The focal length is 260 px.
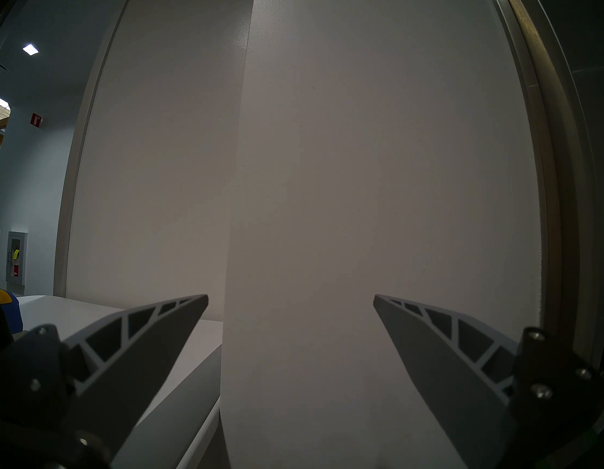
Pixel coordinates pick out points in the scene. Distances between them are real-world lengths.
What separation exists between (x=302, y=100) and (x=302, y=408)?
10.22 inches

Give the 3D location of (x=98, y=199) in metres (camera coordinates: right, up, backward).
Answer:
(-0.427, 0.073, -0.494)

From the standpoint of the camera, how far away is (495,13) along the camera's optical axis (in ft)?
0.80

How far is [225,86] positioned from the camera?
0.52 metres

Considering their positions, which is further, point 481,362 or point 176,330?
point 176,330

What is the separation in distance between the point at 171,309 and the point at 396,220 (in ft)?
0.59

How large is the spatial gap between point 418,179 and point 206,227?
0.39 metres

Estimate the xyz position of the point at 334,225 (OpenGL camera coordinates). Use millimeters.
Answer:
(27, 7, -215)

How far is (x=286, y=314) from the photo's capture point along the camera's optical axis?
8.24 inches

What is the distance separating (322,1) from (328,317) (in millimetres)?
307

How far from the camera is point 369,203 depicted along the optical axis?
0.712ft

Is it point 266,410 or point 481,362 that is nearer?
point 481,362

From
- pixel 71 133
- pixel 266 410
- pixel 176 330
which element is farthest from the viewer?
pixel 71 133

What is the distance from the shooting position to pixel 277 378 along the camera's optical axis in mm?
206

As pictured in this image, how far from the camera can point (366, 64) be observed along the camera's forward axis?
0.23 meters

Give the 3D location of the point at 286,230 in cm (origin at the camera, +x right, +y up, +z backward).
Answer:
(-1.2, 0.3, -21.5)

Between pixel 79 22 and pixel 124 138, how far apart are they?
2663 mm

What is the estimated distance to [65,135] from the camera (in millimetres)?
2133

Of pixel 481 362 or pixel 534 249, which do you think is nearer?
pixel 481 362

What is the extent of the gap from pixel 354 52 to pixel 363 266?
0.20 meters

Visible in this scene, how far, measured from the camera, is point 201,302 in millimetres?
111

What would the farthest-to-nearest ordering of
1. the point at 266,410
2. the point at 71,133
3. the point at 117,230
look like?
1. the point at 71,133
2. the point at 117,230
3. the point at 266,410

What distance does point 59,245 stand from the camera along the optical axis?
19.07 inches
